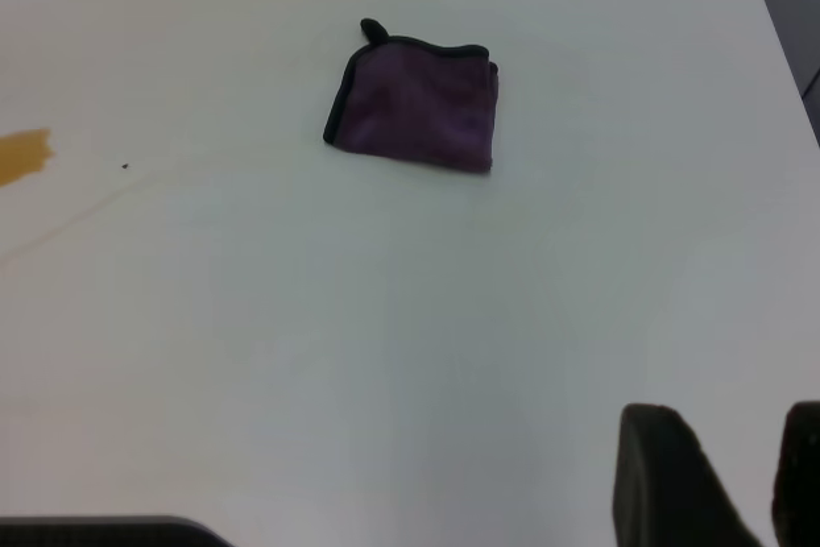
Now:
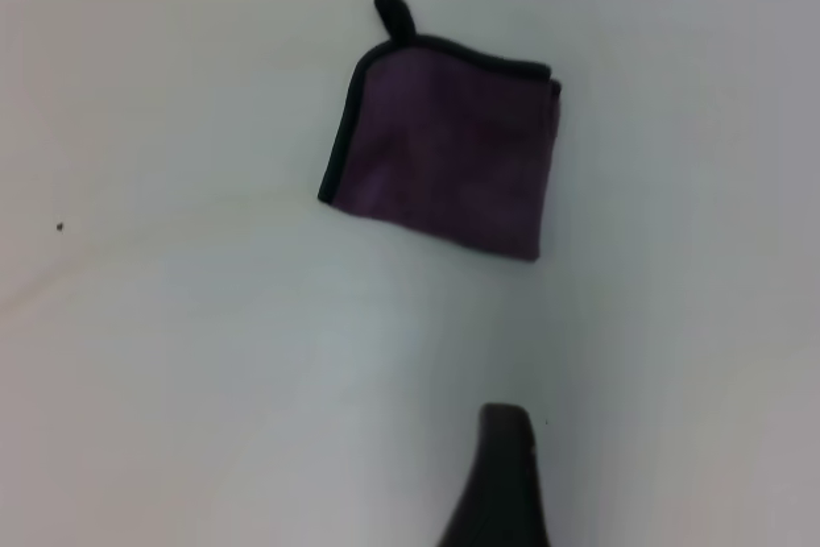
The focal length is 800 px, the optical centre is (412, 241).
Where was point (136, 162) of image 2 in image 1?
[185, 125]
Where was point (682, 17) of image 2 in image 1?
[577, 35]
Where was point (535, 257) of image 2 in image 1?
[489, 167]
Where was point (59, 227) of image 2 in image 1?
[125, 166]
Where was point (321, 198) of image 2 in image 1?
[324, 139]
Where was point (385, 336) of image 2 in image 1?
[378, 228]
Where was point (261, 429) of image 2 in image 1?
[281, 294]
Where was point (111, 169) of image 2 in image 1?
[166, 129]
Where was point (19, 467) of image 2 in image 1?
[78, 329]
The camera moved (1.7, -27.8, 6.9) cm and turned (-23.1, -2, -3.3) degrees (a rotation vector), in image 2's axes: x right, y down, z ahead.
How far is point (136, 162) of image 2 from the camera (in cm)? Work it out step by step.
Same point in image 1: (185, 125)
Lens distortion: small
With the camera's turn undone = (185, 125) rotated by (23.1, 2, 3.3) degrees = (200, -258)
Parallax in y = -258 - 162 = -420 px
Pixels from centre = -258 - 241 = -499 px
Depth = (focal length × move down - pixels from centre × move ahead) / parallax = (800 × (-27.8) - (-499) × 6.9) / (-420) = (-22240 - (-3443.1)) / (-420) = -18796.9 / (-420) = 44.8 cm
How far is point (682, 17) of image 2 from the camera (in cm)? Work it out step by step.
Same point in image 1: (577, 35)
Lens distortion: small
With the camera's turn undone = (577, 35) rotated by (23.1, 2, 3.3) degrees = (671, -363)
Parallax in y = -363 - 17 = -380 px
Pixels from centre = -363 - 241 = -604 px
Depth = (focal length × move down - pixels from centre × move ahead) / parallax = (800 × (-27.8) - (-604) × 6.9) / (-380) = (-22240 - (-4167.6)) / (-380) = -18072.4 / (-380) = 47.6 cm
